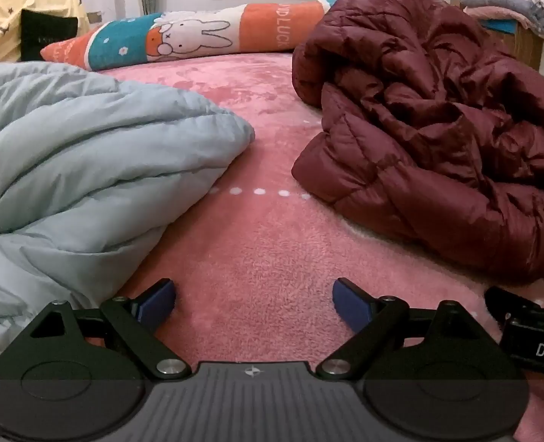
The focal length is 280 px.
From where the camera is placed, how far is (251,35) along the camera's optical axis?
0.538 metres

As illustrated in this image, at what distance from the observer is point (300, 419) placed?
44 mm

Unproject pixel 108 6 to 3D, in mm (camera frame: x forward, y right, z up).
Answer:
(1208, -1077, 1439)

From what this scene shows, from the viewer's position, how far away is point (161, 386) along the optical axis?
51 millimetres

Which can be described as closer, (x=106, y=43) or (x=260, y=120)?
(x=260, y=120)

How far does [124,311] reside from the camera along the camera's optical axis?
8.1 centimetres

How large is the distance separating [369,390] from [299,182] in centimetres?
15.3

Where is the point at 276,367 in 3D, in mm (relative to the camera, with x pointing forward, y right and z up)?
(61, 1, -35)

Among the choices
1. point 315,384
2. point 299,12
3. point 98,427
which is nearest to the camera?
point 98,427

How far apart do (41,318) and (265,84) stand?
0.363 meters

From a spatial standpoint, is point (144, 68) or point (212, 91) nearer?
point (212, 91)

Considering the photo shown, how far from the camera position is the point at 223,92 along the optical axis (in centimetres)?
31.9

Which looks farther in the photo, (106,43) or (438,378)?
(106,43)

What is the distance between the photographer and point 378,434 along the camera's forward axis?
1.51 inches

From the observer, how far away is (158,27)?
526 mm

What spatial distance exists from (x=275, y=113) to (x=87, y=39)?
0.741 metres

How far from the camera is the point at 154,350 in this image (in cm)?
6.4

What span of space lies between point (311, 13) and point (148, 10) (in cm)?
166.1

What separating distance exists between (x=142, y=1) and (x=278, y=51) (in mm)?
1684

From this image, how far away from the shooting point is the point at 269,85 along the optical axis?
34.4 cm

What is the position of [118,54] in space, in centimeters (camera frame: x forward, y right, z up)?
(55.3, -39.5, 43.3)

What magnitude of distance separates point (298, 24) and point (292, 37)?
3.5cm

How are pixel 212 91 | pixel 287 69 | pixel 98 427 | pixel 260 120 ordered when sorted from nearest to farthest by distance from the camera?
pixel 98 427, pixel 260 120, pixel 212 91, pixel 287 69
